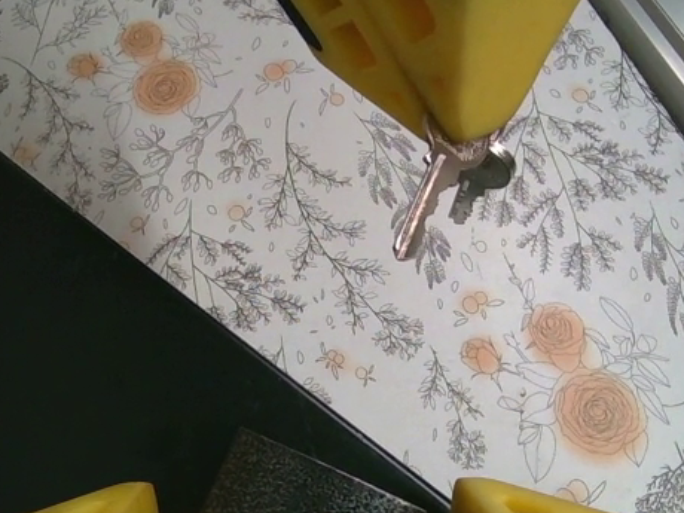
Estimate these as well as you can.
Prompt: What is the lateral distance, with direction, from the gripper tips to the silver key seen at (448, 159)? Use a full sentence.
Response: Lining my fingers up with the silver key seen at (448, 159) takes a sideways move of 2.9 cm right.

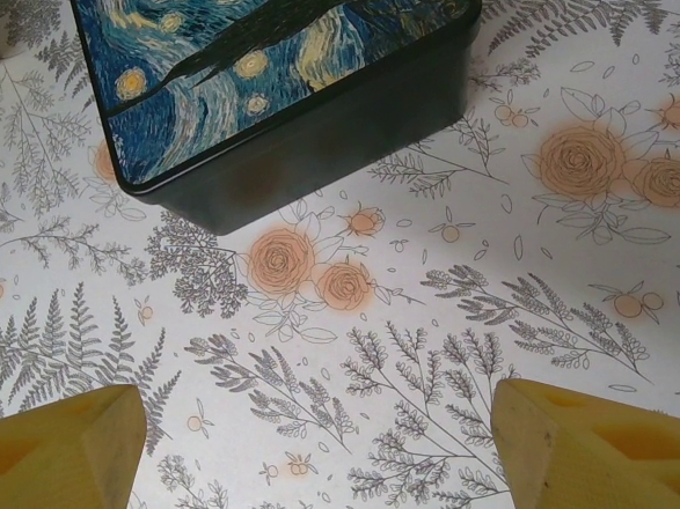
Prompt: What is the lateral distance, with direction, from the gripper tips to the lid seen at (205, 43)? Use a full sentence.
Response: Lining my fingers up with the lid seen at (205, 43) takes a sideways move of 5.1 cm left.

